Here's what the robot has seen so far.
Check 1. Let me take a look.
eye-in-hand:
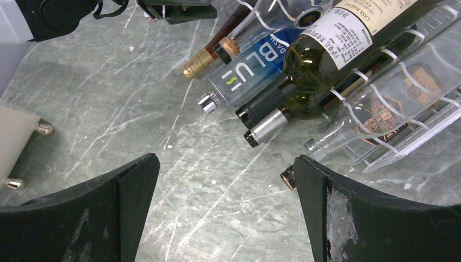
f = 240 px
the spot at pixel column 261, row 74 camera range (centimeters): 37.4
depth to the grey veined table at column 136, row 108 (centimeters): 49.2
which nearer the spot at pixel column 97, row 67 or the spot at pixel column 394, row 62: spot at pixel column 394, row 62
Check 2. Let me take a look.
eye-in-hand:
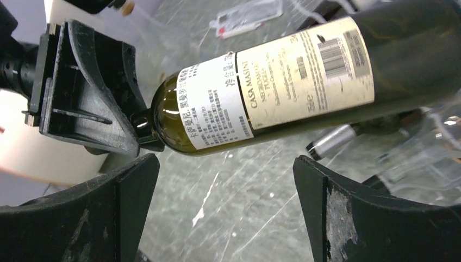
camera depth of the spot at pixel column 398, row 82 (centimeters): 13.3
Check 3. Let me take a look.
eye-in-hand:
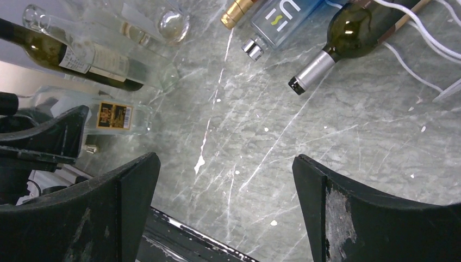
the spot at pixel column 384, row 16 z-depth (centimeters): 29.6
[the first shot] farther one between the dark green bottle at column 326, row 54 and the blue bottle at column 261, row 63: blue bottle
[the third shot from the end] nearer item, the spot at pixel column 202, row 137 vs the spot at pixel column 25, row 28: spot at pixel column 25, row 28
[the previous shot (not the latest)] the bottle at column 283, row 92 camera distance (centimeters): 14.8
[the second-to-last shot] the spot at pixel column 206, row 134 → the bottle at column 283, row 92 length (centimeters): 6.0
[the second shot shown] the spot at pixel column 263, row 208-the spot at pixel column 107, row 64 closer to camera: spot at pixel column 107, row 64
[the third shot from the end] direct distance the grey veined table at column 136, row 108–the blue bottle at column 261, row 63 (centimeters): 28.2
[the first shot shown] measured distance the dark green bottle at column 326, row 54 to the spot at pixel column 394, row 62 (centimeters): 8.0
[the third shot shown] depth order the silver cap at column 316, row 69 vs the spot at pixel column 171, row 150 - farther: spot at pixel column 171, row 150
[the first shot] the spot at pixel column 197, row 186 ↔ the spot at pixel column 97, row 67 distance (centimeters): 37.6
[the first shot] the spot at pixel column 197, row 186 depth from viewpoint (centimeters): 41.9
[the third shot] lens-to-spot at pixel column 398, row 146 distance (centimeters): 33.6
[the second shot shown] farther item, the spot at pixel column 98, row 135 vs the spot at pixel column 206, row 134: spot at pixel column 98, row 135
